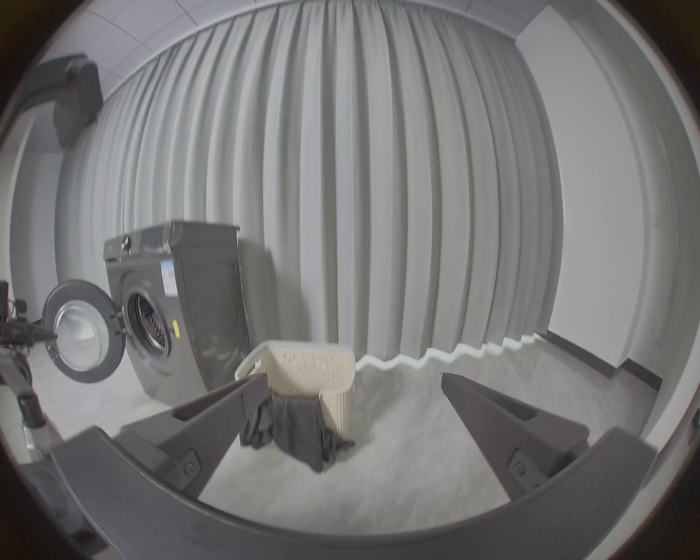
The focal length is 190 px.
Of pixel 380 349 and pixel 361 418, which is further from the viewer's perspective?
pixel 380 349

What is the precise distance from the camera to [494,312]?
1095 millimetres

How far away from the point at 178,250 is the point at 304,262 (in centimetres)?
65.6

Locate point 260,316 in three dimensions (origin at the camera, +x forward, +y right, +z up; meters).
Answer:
(1.061, -0.542, -0.226)

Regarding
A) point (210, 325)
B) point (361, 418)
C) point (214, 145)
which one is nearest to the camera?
point (210, 325)

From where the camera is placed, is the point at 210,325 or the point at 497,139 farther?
the point at 497,139

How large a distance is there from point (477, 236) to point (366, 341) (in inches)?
37.13

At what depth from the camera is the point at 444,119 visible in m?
0.860

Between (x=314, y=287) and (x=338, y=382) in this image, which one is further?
(x=314, y=287)

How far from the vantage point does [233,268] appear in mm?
810

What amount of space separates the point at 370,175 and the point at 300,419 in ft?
3.700

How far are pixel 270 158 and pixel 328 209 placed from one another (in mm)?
460

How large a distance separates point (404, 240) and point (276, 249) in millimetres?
707

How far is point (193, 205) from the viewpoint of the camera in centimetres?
92.1

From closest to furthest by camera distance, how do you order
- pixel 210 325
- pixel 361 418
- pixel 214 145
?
pixel 210 325 → pixel 361 418 → pixel 214 145

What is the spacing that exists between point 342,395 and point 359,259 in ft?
2.248

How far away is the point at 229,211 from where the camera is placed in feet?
3.221

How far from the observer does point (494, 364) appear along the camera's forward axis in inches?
38.78

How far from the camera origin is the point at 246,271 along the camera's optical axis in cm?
98.5

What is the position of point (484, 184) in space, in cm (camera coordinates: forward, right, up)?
(92.4, 81.6, 57.6)

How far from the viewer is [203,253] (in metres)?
0.600

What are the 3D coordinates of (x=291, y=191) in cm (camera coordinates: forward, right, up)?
(96.7, -32.6, 48.3)

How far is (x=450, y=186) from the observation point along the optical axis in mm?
949
